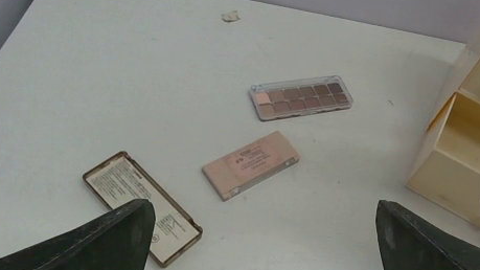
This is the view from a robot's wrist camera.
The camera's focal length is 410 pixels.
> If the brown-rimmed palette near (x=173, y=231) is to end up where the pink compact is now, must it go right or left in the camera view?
right
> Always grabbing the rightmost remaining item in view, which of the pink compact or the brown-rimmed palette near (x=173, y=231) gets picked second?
the brown-rimmed palette
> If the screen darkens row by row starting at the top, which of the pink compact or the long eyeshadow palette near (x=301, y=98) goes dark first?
the long eyeshadow palette
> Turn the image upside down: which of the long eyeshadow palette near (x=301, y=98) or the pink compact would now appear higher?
the pink compact
